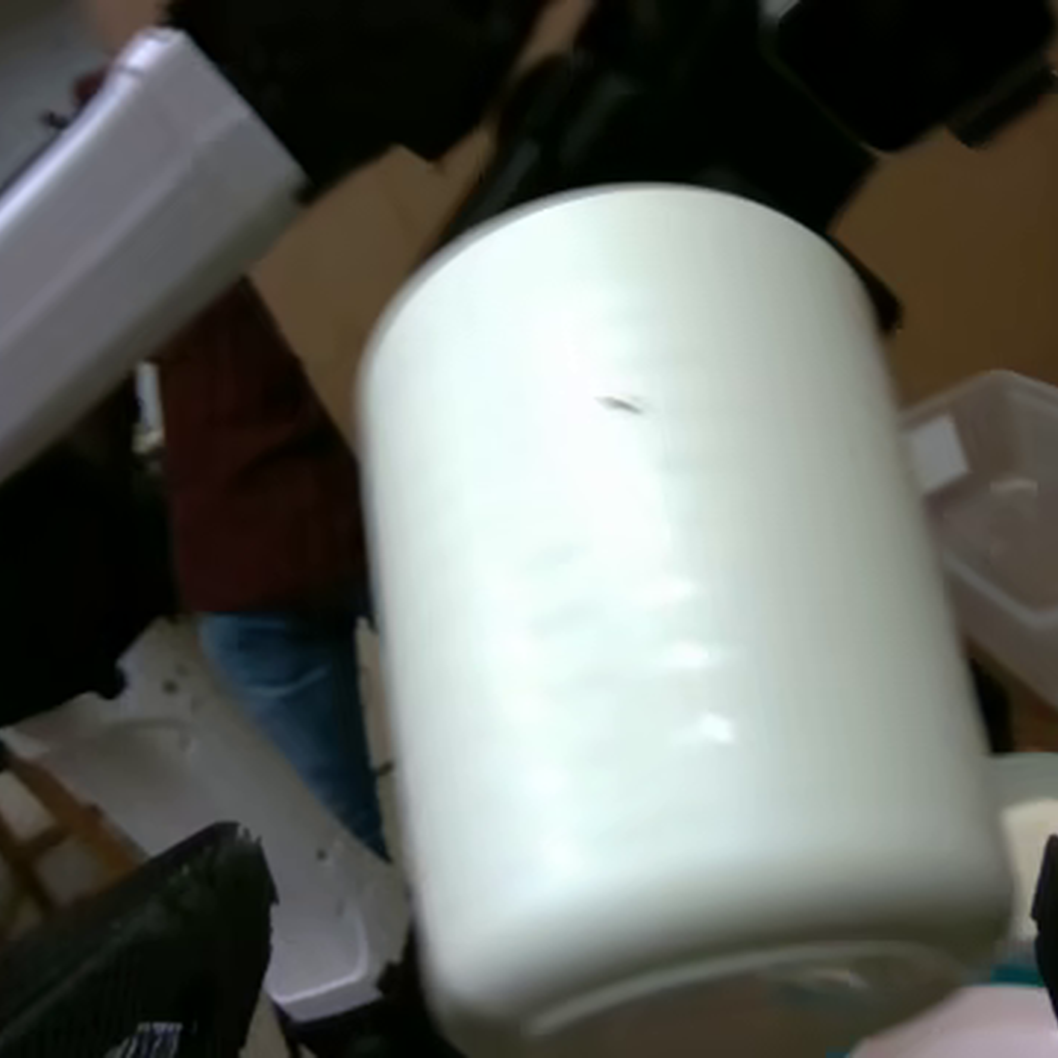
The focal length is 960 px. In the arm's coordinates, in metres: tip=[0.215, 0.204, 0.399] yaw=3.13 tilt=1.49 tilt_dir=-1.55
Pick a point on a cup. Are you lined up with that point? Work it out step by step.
Cup: at (662, 592)
Where the gripper would land, going straight down: (651, 874)
Error right in the picture ≈ 0.012 m
Error up in the picture ≈ 0.003 m
Picture right, in the arm's axes = (cos(yaw), sin(yaw)) = (cos(3.13), sin(3.13)) = (-1.000, 0.012)
Picture up, in the arm's axes = (-sin(yaw), cos(yaw)) = (-0.012, -1.000)
Move = error right · picture right + error up · picture up = 0.012 · (-1.000, 0.012) + 0.003 · (-0.012, -1.000) = (-0.012, -0.003) m
Target = tip + move = (0.215, 0.204) + (-0.012, -0.003) = (0.203, 0.201) m
Length of the move = √((-0.012)² + (-0.003)²) = 0.012 m
Lined up (within 0.02 m)? 0.012 < 0.02, so yes
